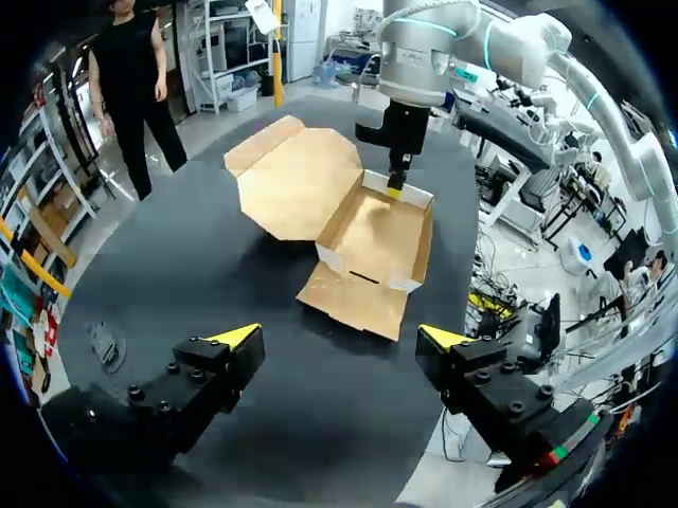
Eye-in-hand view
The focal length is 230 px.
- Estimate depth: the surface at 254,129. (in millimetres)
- About 535 mm
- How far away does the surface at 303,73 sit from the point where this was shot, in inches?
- About 129.3 in
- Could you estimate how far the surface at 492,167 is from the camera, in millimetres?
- About 1743 mm
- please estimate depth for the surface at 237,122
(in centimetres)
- About 208.5 cm
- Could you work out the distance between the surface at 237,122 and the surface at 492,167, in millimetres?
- About 2785 mm
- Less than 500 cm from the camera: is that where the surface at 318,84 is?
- Yes
